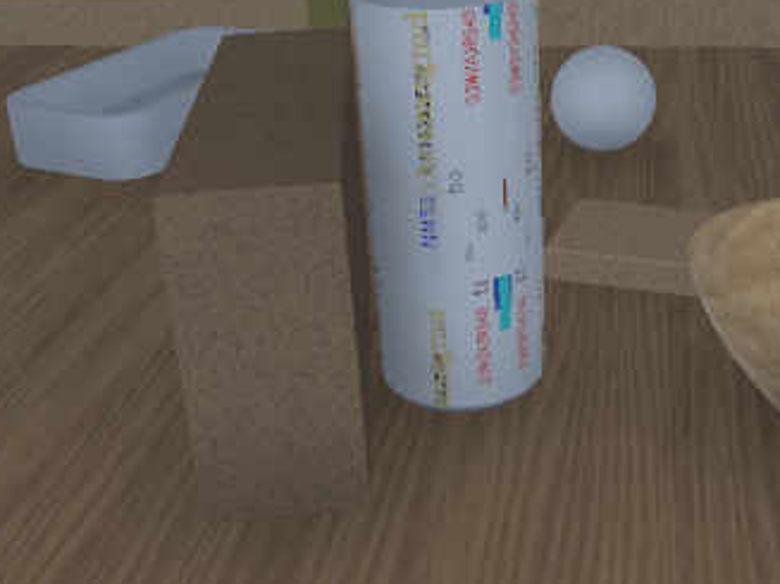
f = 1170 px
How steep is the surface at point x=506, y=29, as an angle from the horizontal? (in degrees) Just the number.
90
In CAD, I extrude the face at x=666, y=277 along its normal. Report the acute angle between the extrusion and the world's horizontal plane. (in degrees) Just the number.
1
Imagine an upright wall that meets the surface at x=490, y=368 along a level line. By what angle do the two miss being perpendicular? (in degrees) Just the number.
90
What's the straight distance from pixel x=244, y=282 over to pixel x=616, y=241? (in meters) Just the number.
0.188
